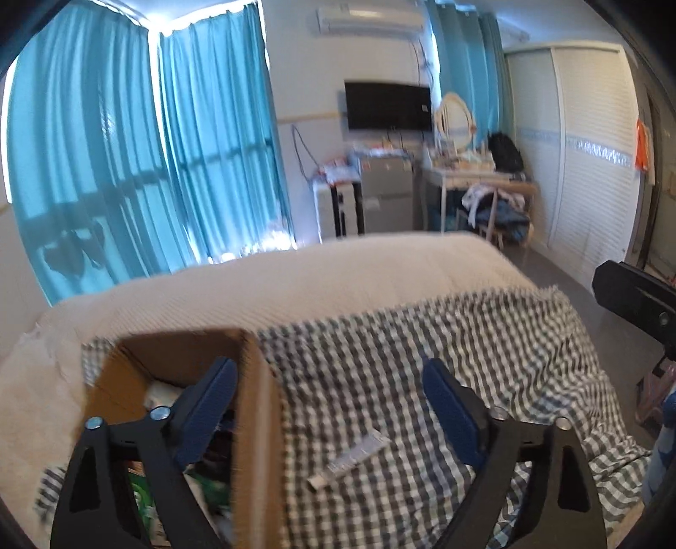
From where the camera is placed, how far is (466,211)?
1553 mm

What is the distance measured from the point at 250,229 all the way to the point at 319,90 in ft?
4.287

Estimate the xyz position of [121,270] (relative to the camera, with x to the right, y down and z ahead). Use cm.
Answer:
(-104.8, -9.4, 101.0)

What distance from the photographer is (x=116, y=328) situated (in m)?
0.412

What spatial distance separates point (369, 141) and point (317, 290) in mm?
1811

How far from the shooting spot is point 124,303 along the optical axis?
481 millimetres

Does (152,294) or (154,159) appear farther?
(154,159)

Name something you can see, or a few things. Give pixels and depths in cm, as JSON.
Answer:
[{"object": "cardboard box", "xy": [254, 422], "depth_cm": 20.6}, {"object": "checked cloth", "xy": [465, 338], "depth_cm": 35.0}, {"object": "small tube", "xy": [353, 458], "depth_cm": 27.5}]

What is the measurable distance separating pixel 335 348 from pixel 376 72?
84.08 inches

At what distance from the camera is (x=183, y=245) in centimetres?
191.7

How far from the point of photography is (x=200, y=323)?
416 millimetres

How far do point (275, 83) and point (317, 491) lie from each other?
222.6cm

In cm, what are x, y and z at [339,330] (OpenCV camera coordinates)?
(1.6, 6.0, 37.7)

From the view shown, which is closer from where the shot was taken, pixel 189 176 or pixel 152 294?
pixel 152 294

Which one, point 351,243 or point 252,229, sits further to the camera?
point 252,229

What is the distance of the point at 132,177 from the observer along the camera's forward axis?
1153mm

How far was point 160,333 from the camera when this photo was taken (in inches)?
10.58

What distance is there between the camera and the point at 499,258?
1.575 ft
